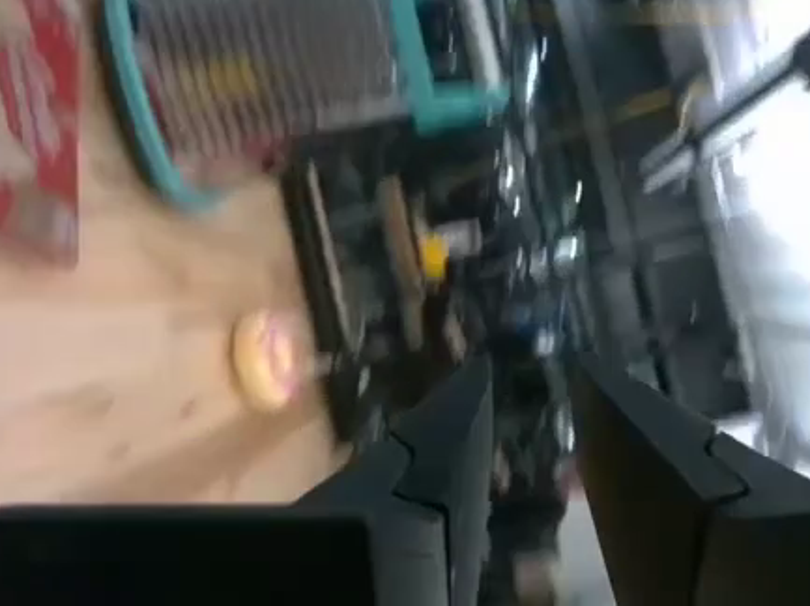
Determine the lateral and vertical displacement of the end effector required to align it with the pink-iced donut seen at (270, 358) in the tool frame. Left by 7.5 in / down by 7.3 in.
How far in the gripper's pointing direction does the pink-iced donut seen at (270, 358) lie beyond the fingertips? Roughly 14.2 in.
